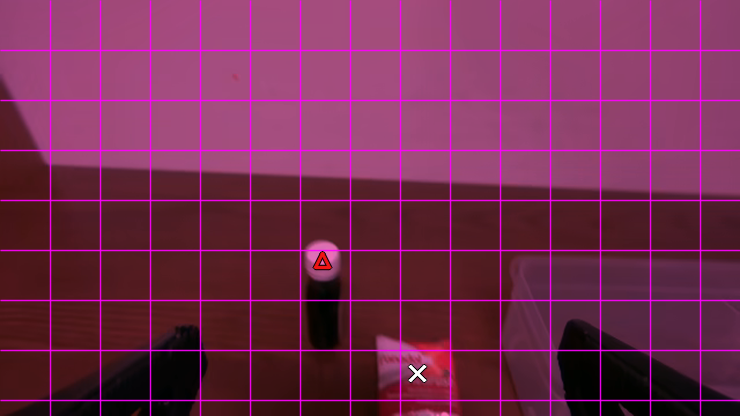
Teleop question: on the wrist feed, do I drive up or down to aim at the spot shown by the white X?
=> Down.
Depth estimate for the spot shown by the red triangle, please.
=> 31.8 centimeters.
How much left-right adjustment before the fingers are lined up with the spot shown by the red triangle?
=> 4.2 centimeters left.
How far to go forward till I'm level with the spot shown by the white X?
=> 15.4 centimeters.
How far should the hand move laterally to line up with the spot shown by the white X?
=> 3.8 centimeters right.
